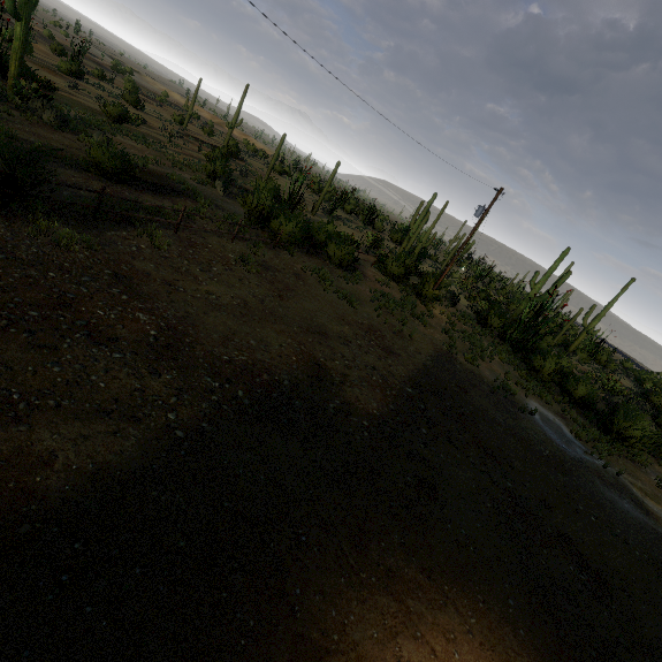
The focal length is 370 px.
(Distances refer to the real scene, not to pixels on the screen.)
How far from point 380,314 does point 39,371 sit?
1267 centimetres

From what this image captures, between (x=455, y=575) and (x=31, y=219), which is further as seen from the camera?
(x=31, y=219)

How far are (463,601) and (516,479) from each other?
204 inches

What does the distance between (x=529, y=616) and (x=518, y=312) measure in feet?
80.3

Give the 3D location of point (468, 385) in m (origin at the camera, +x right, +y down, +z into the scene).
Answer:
(5.42, 2.11, 14.56)

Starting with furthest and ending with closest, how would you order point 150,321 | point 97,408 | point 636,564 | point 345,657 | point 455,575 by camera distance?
1. point 636,564
2. point 150,321
3. point 455,575
4. point 97,408
5. point 345,657

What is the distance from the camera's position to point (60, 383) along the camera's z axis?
4.94 metres

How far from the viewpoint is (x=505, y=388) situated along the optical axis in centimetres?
1627

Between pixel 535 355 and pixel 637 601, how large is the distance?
16.0 m

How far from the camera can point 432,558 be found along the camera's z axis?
18.6ft

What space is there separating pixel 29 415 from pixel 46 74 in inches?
1813

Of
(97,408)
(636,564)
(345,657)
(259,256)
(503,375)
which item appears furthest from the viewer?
(503,375)

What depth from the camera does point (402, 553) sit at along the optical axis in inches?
214

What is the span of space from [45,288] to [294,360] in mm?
4997

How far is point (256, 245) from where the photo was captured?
1518 centimetres

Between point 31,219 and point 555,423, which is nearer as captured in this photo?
point 31,219

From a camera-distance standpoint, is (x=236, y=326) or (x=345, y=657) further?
(x=236, y=326)

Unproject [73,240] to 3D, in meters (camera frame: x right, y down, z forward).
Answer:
(-5.74, -2.04, 8.21)

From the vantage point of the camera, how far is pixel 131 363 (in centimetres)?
593

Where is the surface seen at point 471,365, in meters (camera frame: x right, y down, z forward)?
(6.65, 1.60, 17.40)

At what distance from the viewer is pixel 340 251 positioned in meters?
18.6

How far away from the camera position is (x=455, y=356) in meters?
17.3

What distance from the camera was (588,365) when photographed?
132ft
